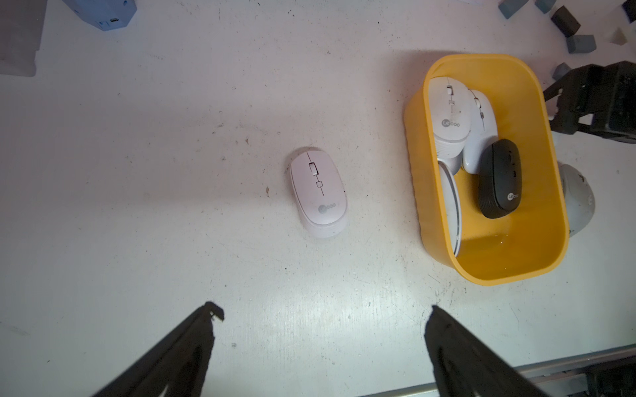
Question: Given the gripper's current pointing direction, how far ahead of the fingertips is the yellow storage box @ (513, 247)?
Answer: ~176 millimeters.

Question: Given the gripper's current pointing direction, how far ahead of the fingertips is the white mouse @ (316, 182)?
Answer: ~171 millimeters.

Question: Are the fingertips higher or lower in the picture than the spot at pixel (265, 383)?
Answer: Higher.

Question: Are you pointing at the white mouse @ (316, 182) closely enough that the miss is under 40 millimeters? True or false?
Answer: True.

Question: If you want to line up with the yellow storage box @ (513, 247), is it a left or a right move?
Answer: Right.

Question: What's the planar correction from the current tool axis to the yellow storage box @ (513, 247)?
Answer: Right: 264 millimeters, then down: 106 millimeters.

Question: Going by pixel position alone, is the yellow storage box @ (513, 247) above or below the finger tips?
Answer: Above.

